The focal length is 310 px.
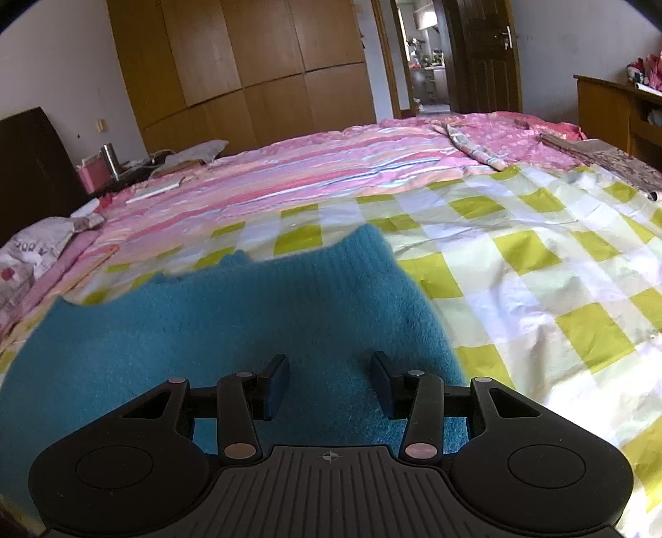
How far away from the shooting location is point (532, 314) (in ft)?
0.648

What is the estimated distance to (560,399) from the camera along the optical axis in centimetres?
14.1

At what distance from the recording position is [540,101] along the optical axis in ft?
4.813

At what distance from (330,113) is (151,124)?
50.78 inches

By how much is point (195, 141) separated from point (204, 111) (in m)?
0.221

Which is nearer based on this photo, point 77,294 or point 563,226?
point 563,226

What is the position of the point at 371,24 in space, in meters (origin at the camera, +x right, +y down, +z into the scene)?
(0.308, -2.045, 1.751)

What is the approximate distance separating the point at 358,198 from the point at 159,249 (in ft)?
1.113

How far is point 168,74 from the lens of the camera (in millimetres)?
1515

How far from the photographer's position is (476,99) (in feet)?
7.272

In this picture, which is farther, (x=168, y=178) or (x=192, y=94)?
(x=192, y=94)

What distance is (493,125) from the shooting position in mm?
774

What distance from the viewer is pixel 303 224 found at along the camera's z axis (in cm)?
38.7

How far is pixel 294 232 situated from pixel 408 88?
12.711 feet

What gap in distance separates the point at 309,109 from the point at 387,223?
184.2 cm

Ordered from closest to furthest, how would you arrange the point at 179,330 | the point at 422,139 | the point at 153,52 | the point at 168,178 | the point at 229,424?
the point at 229,424 < the point at 179,330 < the point at 422,139 < the point at 168,178 < the point at 153,52

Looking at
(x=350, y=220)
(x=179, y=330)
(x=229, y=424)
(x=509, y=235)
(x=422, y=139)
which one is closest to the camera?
(x=229, y=424)

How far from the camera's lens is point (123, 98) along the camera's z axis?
1499 mm

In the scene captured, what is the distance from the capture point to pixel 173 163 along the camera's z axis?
115.8 cm

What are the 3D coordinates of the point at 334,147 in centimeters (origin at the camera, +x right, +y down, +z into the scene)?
(0.6, -34.8, 72.4)

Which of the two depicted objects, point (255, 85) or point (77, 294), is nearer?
point (77, 294)

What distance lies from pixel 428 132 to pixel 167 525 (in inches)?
35.67

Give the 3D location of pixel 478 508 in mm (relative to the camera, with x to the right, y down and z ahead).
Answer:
(25, 38, 38)
